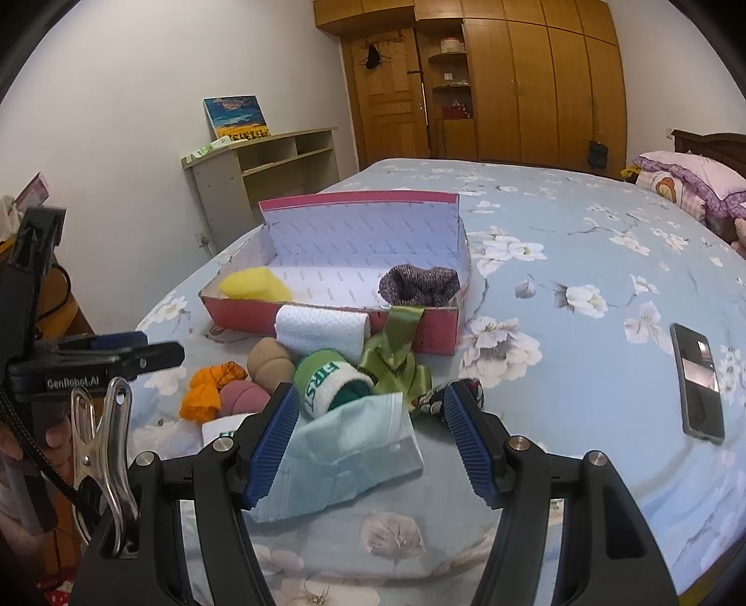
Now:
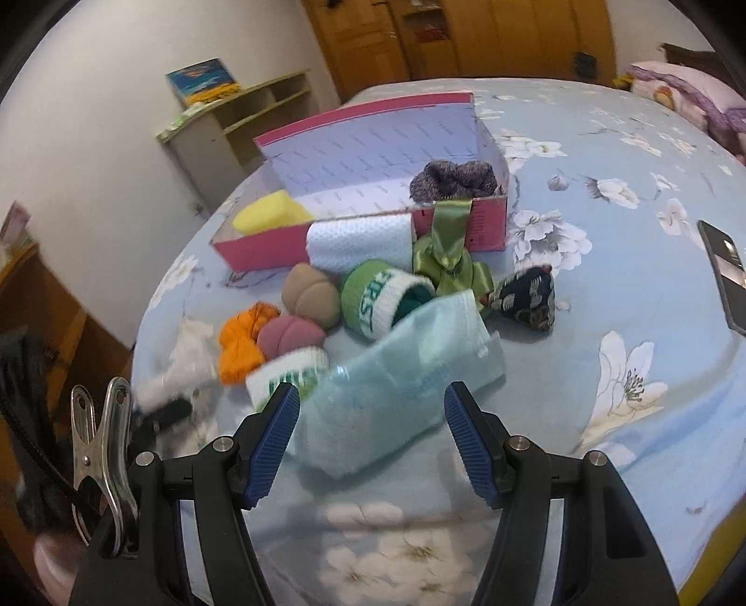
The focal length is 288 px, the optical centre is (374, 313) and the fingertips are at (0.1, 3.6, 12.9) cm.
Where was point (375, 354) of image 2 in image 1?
[300, 434]
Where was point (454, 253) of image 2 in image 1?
[400, 355]
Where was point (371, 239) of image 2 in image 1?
[329, 331]
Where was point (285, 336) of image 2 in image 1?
[241, 397]
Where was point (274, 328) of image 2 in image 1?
[236, 387]
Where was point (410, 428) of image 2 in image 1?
[325, 499]
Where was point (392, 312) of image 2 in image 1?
[329, 400]
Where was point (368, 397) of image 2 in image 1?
[290, 466]
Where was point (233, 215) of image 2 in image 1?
[223, 275]
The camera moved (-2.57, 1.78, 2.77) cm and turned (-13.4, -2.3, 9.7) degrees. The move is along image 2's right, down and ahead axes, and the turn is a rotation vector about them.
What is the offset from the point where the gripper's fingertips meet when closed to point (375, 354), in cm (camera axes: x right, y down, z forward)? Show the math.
Same point in image 1: (300, 434)
Lens distortion: too large to triangulate
Depth ~ 12.9 cm
Right of the camera = (x - centre x) * depth / focal length = (375 - 374) * 12.9 / 288 = 0.0 cm
Down from the camera = (y - centre y) * depth / focal length = (354 - 313) * 12.9 / 288 = 1.8 cm
From the fingertips = (right, down, depth) - fingertips = (0.0, 1.8, 12.9) - (0.1, 3.6, 12.9) = (-0.1, -1.8, 0.0) cm
Would the fingertips close on that exact spot? maybe
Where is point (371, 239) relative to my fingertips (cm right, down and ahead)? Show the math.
Same point in image 1: (329, 331)
Lens distortion: small
Corrected for the turn = (329, 331) rotated by (13.4, 2.3, -9.7) degrees = (338, 270)
Parallax in x = 338 - 371 = -33 px
Pixels from centre = 338 - 374 = -36 px
Depth = (focal length * move right - pixels from centre * move ahead) / parallax = (288 * (-2.57) - (-36) * 2.77) / (-33) = (-740.16 - (-99.72)) / (-33) = -640.44 / (-33) = 19.4 cm
Right of the camera = (x - centre x) * depth / focal length = (371 - 374) * 19.4 / 288 = -0.2 cm
Down from the camera = (y - centre y) * depth / focal length = (239 - 313) * 19.4 / 288 = -5.0 cm
From the fingertips = (right, down, depth) - fingertips = (-0.2, -5.0, 19.4) - (0.1, 3.6, 12.9) = (-0.3, -8.6, 6.5) cm
Would the fingertips close on that exact spot? no
